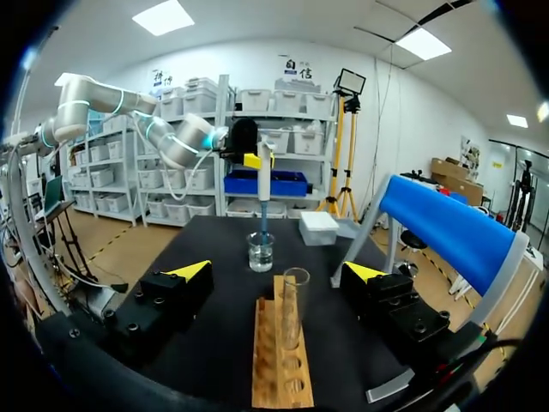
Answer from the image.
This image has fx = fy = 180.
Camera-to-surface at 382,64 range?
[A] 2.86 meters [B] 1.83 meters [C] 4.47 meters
[B]

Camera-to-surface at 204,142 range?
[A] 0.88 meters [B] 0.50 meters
[B]

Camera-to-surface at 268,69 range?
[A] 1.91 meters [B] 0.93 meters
[A]

